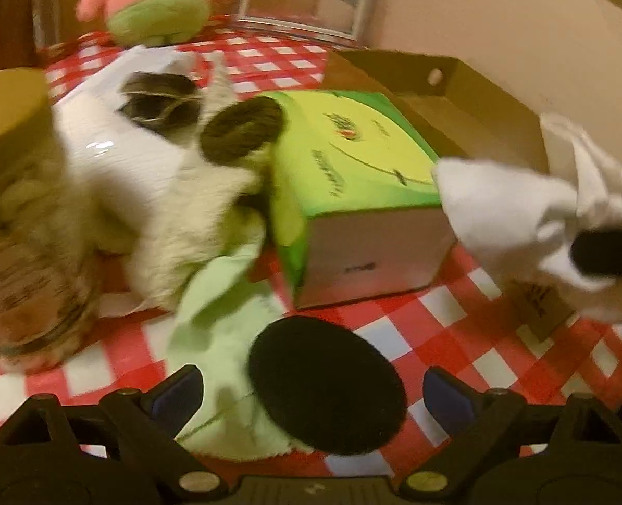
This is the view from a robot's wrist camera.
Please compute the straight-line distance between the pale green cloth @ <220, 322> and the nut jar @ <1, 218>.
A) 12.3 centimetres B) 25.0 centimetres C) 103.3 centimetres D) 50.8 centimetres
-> A
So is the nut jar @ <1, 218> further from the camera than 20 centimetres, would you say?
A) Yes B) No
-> B
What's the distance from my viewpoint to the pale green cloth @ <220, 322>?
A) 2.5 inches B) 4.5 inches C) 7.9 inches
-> C
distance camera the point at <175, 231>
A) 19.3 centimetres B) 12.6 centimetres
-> A
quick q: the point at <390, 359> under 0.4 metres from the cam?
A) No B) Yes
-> B
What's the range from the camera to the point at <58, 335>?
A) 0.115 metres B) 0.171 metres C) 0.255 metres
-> B
